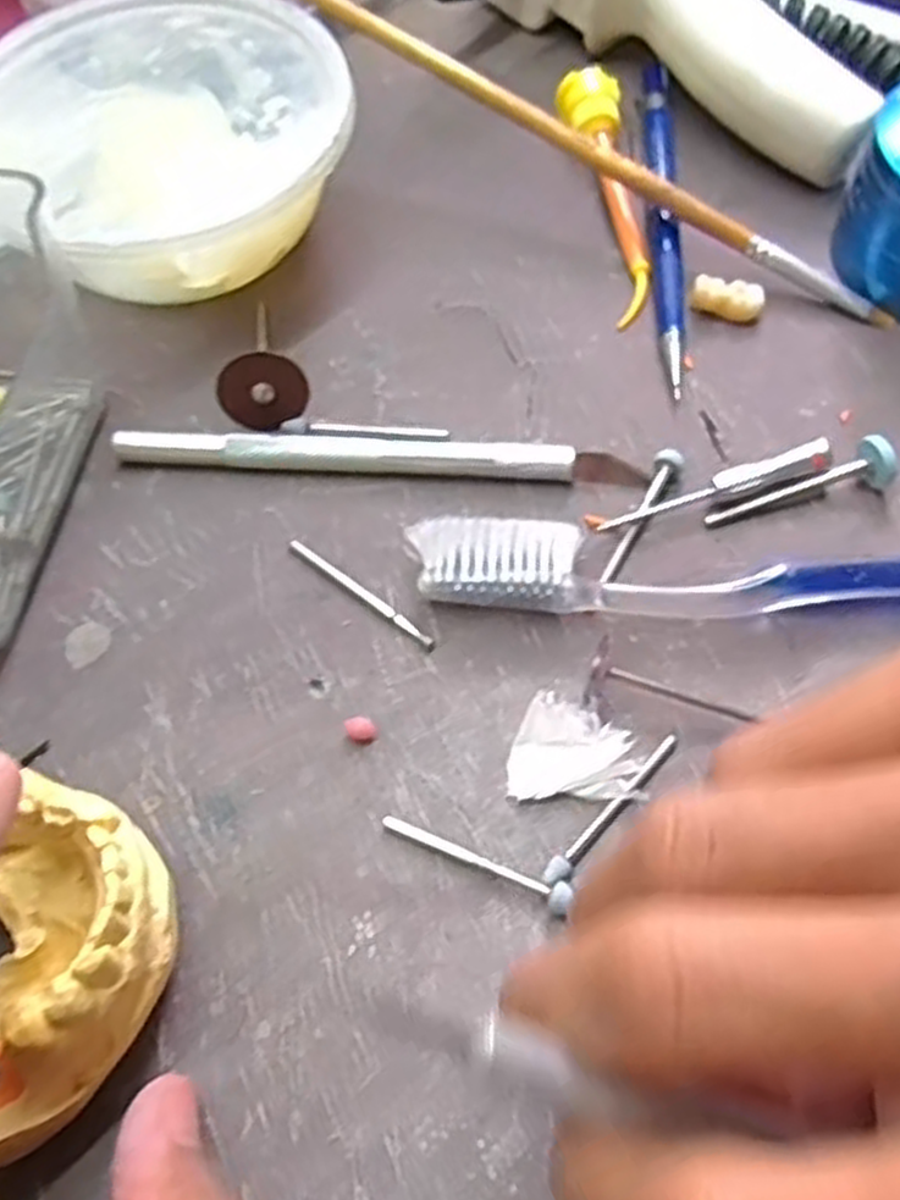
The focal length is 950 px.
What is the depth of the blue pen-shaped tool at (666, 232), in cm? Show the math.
Edge pixels: (651, 62), (676, 403)
Real span across the line of sight ≈ 9.8 cm
Span in the image = √((676 - 651)² + (403 - 62)²) = 342 px
Distance = focal length · real span / span in the image = 950 · 9.8 / 342 = 27.2 cm
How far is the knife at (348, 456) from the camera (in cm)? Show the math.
Edge pixels: (110, 446), (634, 467)
Real span across the line of sight ≈ 13.1 cm
Span in the image = √((634 - 110)² + (467 - 446)²) = 524 px
Distance = focal length · real span / span in the image = 950 · 13.1 / 524 = 23.8 cm
